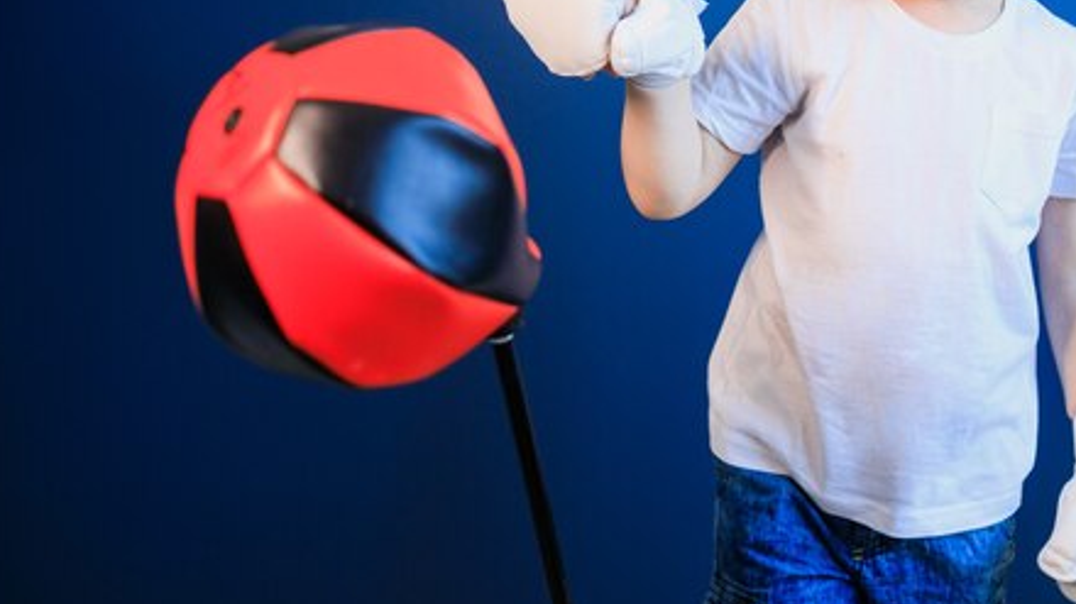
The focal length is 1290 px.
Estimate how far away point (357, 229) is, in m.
0.63
